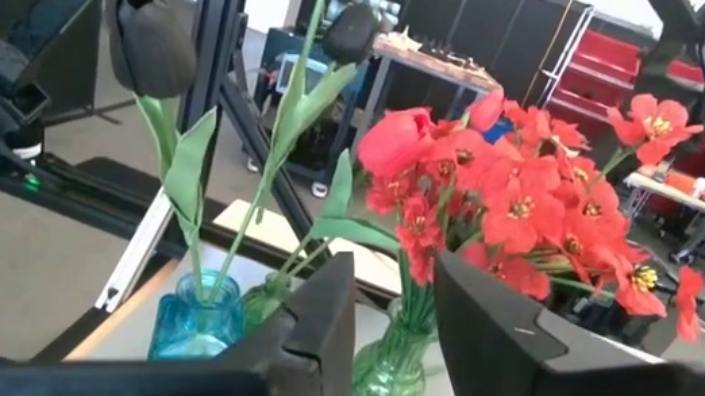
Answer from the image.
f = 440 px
The nearer to the camera, of the point at <486, 35> and the blue vase @ <197, 316>, is the blue vase @ <197, 316>.
In this photo, of the point at <534, 75> and the point at <396, 375>, the more distant one is the point at <534, 75>.
The picture puts the green vase @ <393, 370> at a depth of 36.1cm.
The depth of the point at <212, 322> is 31.6cm.
Looking at the point at <596, 92> and the point at <454, 142>, the camera sits closer to the point at <454, 142>.
Measured from the camera, the point at <87, 114> is 273.5cm away.
The distance separating the blue vase @ <197, 316> and the green vase @ <393, 370> is roughly 16.3cm.
